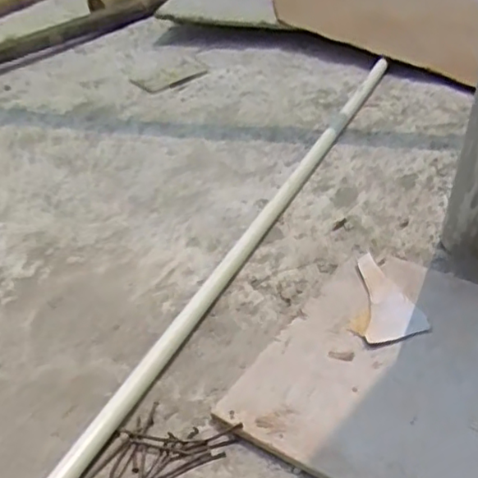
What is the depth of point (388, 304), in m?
0.816
